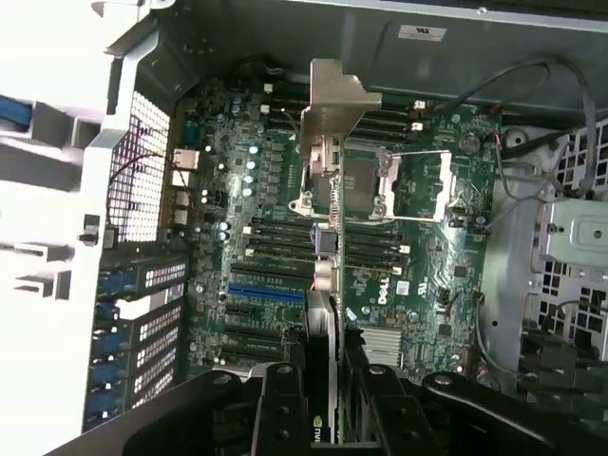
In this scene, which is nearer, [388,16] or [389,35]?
[388,16]

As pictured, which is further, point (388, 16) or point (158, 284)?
point (158, 284)

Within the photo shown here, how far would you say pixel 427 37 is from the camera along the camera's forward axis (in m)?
0.258

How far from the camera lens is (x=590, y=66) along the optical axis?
0.259 metres

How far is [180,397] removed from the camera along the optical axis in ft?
0.299

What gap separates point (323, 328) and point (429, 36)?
222 millimetres

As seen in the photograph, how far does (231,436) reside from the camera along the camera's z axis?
0.096 metres

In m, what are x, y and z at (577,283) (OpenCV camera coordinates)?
(0.236, 0.044, 0.318)

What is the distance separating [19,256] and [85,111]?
16.3cm

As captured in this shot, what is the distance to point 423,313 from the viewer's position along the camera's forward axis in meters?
0.361

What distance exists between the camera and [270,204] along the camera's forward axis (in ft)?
1.205

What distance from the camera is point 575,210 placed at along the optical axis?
0.901ft

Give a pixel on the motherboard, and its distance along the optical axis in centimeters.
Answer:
[427, 275], 36.1 centimeters

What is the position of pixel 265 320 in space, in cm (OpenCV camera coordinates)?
(-3.7, 8.6, 36.8)

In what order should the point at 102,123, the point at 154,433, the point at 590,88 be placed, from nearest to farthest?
the point at 154,433, the point at 590,88, the point at 102,123

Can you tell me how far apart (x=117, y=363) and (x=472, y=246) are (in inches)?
12.58

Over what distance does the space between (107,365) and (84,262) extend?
79 mm

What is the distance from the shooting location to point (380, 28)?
0.835 feet

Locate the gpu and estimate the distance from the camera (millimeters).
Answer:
(321, 190), 362 millimeters
